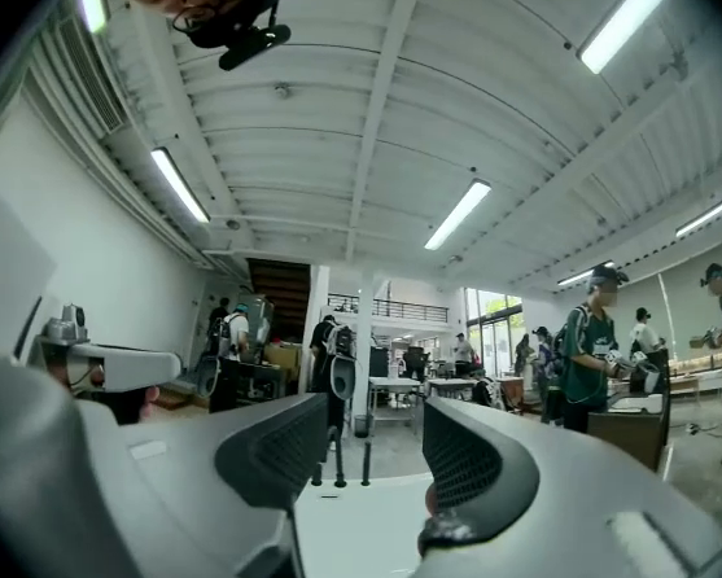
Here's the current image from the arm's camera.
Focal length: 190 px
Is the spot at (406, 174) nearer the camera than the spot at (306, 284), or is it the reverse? The spot at (406, 174), I think.
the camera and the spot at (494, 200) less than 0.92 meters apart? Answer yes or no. no
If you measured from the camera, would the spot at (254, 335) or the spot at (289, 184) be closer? Closer: the spot at (289, 184)
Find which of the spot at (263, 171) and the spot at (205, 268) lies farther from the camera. The spot at (205, 268) is more distant.
